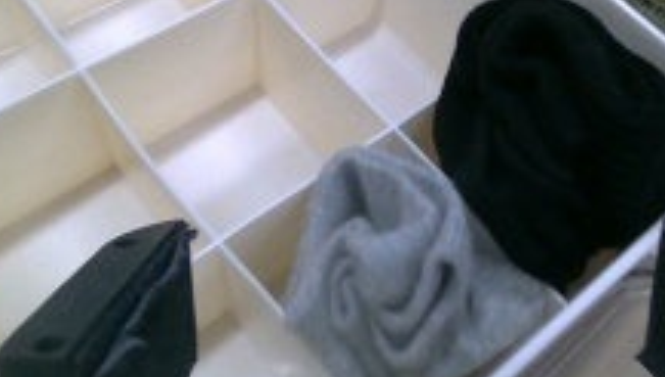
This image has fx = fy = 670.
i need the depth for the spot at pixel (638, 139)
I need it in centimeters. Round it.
14
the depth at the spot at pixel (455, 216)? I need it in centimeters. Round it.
14
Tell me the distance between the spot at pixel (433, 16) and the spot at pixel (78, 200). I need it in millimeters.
134
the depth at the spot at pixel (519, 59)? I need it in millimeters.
154
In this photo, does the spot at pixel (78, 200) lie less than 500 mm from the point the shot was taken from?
yes
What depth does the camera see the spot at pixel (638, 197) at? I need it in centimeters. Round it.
14
